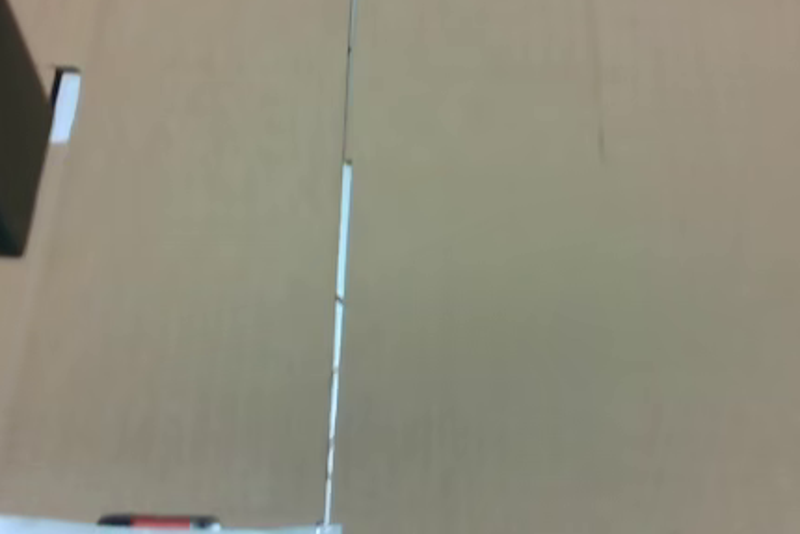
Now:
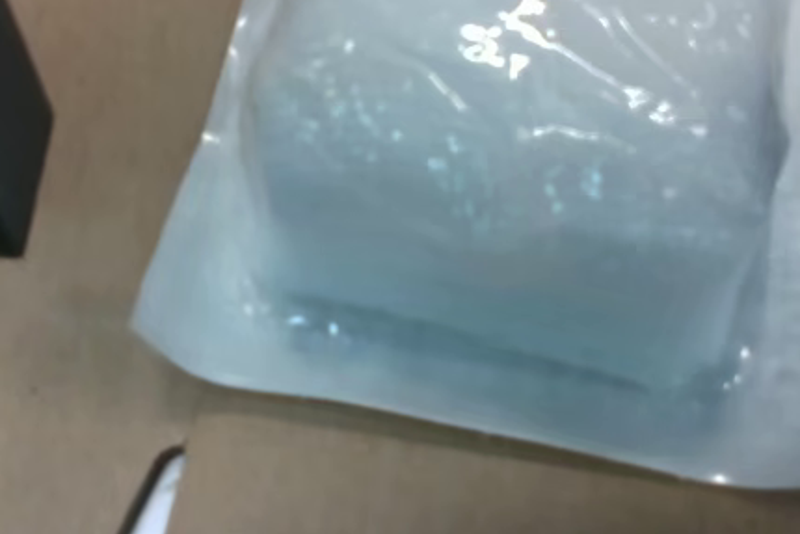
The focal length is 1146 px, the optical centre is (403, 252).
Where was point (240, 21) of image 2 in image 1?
out of view
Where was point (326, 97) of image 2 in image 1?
out of view
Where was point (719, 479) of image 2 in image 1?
out of view
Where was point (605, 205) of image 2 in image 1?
out of view
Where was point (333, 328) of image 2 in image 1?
out of view
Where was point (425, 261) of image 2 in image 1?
out of view
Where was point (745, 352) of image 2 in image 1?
out of view
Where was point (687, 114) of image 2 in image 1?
out of view
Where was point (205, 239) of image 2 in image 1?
out of view
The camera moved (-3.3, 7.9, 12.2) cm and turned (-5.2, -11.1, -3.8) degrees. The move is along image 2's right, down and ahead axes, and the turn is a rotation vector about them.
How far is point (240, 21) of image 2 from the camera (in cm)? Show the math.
Match in image 1: out of view, so can't triangulate
Depth by eye ≈ 14.9 cm
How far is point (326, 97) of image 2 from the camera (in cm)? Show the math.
Match in image 1: out of view, so can't triangulate
Depth by eye ≈ 11.1 cm
